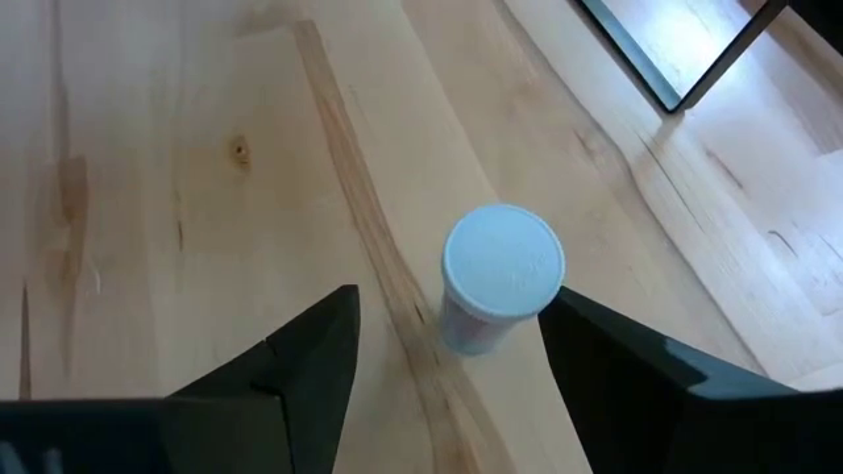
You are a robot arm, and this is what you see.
Aligning the claw with the white-capped pink bottle located at (501, 274) in the end effector's frame takes 0.7 cm right and 1.6 cm up.
